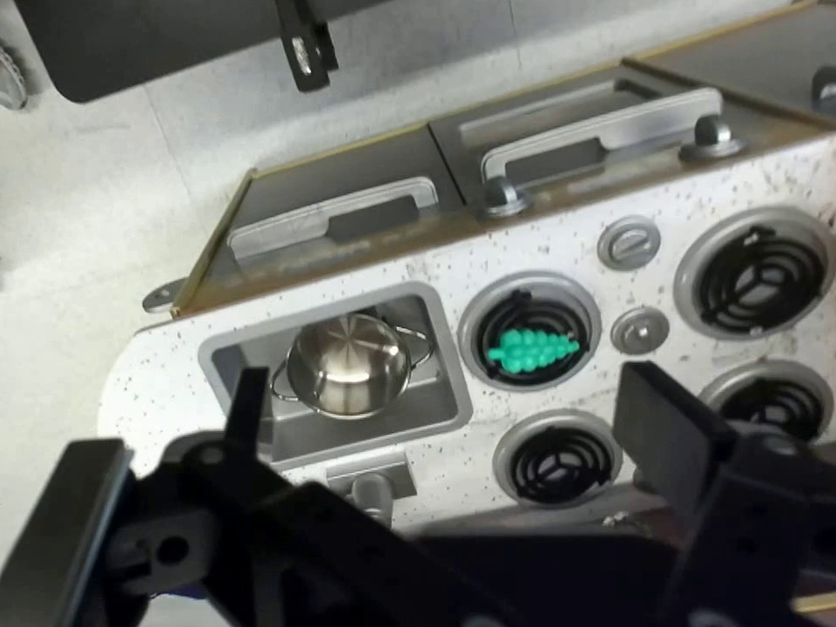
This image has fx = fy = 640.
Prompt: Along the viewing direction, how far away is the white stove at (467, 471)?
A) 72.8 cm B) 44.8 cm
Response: A

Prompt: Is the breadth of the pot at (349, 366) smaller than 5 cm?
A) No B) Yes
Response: A

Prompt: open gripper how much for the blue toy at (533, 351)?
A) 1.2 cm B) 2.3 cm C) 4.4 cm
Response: C

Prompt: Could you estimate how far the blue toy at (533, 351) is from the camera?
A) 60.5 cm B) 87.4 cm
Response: A

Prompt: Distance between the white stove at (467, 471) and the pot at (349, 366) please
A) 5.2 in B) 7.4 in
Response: B

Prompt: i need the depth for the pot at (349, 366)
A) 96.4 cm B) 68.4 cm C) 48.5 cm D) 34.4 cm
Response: B

